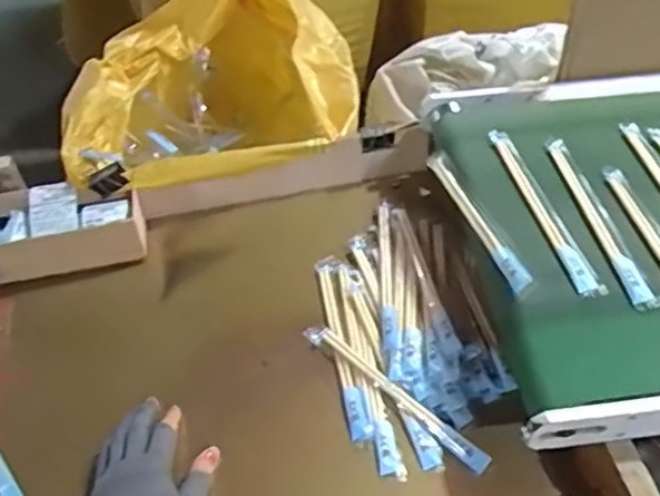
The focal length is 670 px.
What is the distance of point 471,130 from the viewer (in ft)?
2.47

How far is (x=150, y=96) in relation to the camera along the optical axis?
0.92 metres

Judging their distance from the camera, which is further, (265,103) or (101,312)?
(265,103)

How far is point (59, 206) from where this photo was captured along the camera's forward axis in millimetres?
764

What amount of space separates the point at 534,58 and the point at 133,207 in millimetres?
714

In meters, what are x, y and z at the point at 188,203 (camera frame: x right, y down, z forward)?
(-0.171, -0.054, 0.816)

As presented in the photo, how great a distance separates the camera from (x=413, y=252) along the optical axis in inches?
29.58

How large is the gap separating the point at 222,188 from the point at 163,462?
1.121ft

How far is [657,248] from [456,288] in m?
0.20

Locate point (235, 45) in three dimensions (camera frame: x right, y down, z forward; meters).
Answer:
(-0.142, -0.305, 1.012)

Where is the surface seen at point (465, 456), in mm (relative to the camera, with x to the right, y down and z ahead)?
(125, 191, 611)

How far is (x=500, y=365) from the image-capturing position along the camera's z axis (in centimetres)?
65.1

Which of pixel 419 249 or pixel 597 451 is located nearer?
pixel 597 451

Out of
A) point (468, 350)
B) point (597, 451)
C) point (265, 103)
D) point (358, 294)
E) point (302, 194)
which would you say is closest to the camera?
point (597, 451)

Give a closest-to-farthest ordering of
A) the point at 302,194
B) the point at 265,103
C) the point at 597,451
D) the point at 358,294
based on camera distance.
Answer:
the point at 597,451, the point at 358,294, the point at 302,194, the point at 265,103

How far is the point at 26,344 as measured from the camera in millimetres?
731

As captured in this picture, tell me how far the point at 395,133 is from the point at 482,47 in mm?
394

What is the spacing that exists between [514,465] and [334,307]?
9.61 inches

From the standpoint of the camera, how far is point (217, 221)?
2.705 ft

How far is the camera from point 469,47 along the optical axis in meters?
1.11

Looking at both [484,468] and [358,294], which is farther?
[358,294]

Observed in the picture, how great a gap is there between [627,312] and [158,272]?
510 millimetres

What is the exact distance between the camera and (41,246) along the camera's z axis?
0.74 meters
